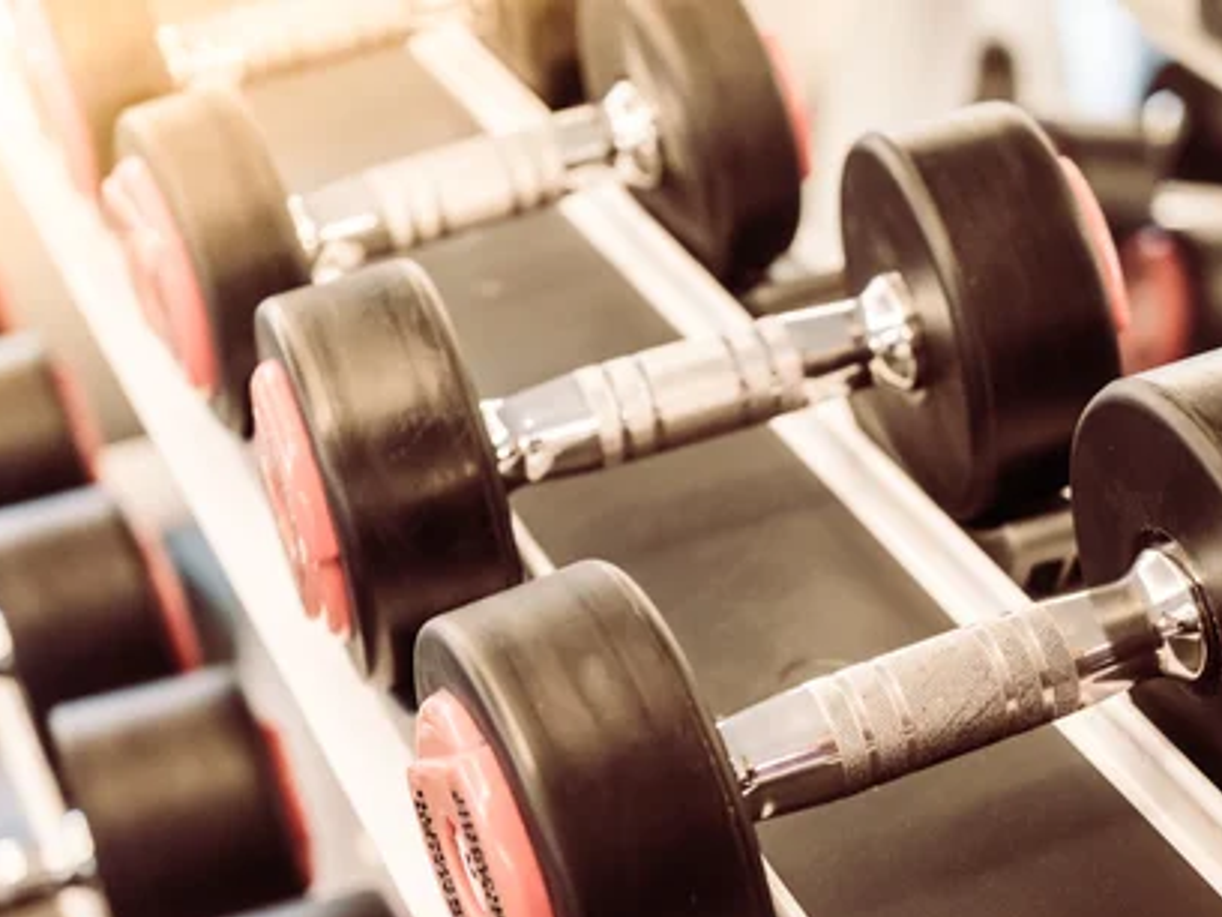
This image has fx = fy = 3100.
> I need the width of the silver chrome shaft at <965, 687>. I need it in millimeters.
Roughly 31 mm.
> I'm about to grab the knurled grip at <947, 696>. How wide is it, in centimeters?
Something like 3.2 cm.
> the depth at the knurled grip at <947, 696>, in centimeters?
The camera is 83.8 cm from the knurled grip at <947, 696>.
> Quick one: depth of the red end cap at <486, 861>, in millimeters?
It's 803 mm away.
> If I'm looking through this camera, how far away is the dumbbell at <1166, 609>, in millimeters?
The dumbbell at <1166, 609> sits about 853 mm away.
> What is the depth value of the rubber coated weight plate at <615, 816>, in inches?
30.5 in or so.
